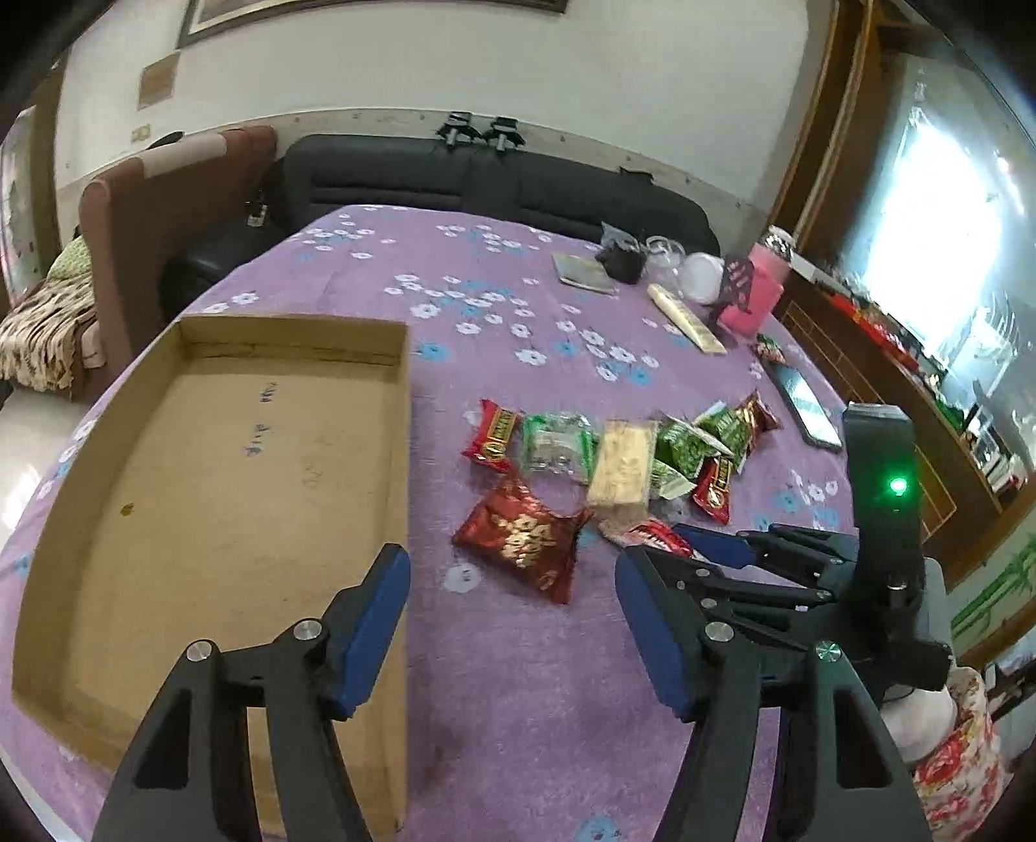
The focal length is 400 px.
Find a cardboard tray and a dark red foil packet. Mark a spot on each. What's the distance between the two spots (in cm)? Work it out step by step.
Cardboard tray: pixel (235, 486), depth ~ 18.7 cm
Dark red foil packet: pixel (509, 530), depth ~ 19.3 cm
Offset in the image plane ~ 15.7 cm
Depth offset = 19.3 - 18.7 = 0.6 cm
Distance = sqrt(offset in the image plane**2 + depth offset**2) = sqrt(15.7**2 + 0.6**2) = 15.7 cm
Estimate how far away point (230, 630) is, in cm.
13.4
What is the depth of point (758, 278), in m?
0.460
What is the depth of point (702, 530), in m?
0.214
